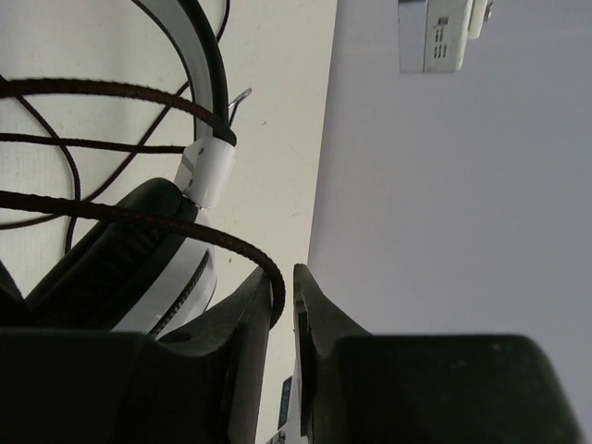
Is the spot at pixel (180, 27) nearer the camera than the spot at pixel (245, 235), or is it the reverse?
That's the spot at pixel (180, 27).

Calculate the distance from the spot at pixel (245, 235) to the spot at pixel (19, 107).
About 31.1 cm, straight-line.

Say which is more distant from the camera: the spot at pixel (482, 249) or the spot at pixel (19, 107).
It's the spot at pixel (482, 249).

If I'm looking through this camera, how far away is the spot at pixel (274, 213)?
I'd say 58.7 cm.

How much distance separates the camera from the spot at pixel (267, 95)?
The depth is 52.5 cm.

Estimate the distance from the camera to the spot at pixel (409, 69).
About 13.8 cm.

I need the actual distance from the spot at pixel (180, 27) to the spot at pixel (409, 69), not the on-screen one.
Around 10.7 cm, point to point.

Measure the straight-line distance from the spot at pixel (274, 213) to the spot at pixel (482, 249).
It comes to 32.4 cm.

